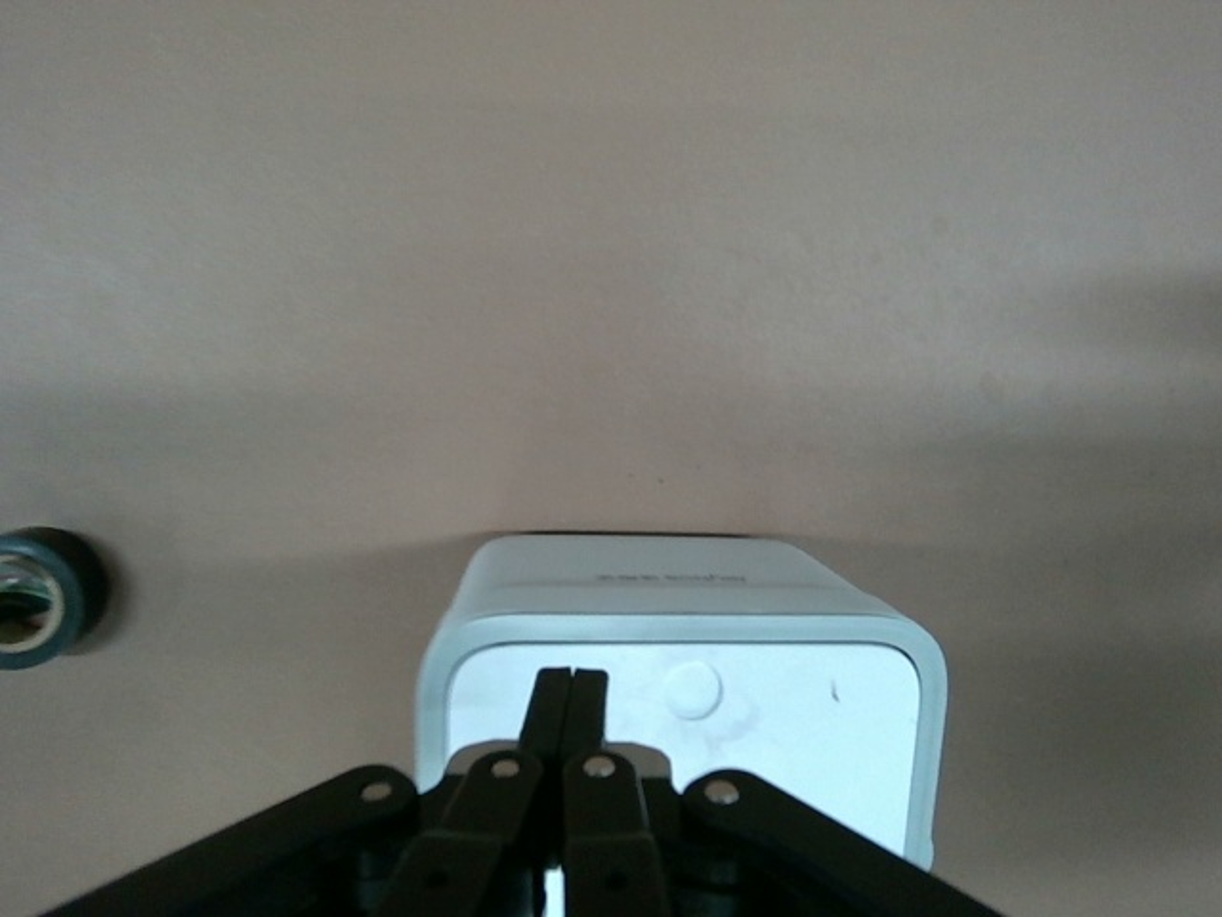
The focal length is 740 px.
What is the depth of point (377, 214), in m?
0.285
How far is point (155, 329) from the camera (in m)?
0.284
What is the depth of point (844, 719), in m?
0.200
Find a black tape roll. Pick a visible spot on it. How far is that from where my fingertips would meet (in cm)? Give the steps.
Where the fingertips would meet: pixel (570, 746), depth ≈ 16.4 cm
Black tape roll: pixel (52, 577), depth ≈ 27.8 cm
Ahead = object depth - fingertip depth = 27.8 - 16.4 = 11.4 cm
Right of the fingertips ≈ -20.4 cm
Down from the fingertips ≈ -2.0 cm
Straight-line distance = sqrt(ahead^2 + right^2 + down^2) = sqrt(11.4^2 + (-20.4)^2 + (-2.0)^2) = 23.5 cm
